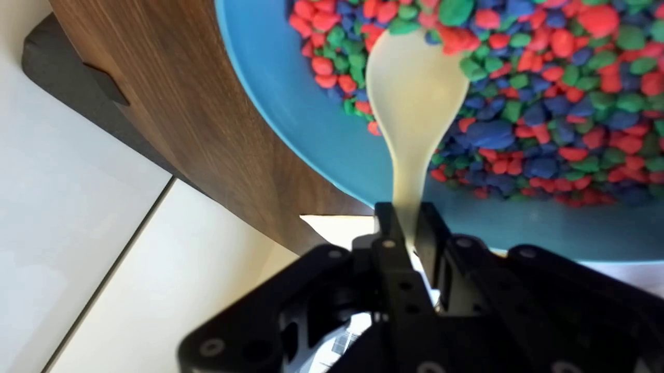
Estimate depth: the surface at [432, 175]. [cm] ~19.0 centimeters
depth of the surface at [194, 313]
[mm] ~1779 millimeters
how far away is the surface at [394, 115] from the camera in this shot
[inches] ~5.8 inches
